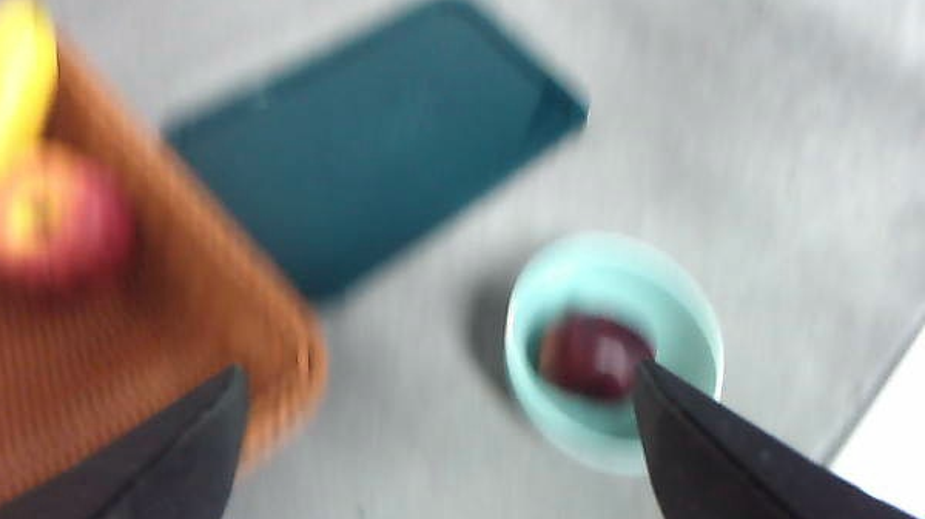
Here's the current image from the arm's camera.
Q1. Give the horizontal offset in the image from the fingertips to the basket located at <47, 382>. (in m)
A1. left 0.199

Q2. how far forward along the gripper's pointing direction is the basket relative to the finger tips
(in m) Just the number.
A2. 0.195

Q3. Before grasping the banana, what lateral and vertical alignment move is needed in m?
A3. left 0.219 / up 0.003

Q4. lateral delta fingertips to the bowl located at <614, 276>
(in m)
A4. right 0.104

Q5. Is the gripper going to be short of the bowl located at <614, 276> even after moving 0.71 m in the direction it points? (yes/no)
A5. no

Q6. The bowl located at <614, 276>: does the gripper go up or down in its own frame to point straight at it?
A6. down

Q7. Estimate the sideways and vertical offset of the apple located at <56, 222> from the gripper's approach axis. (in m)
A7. left 0.181 / down 0.046

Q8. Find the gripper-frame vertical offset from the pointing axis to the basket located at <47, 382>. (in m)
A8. down 0.131

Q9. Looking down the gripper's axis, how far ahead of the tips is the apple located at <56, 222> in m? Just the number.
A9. 0.200

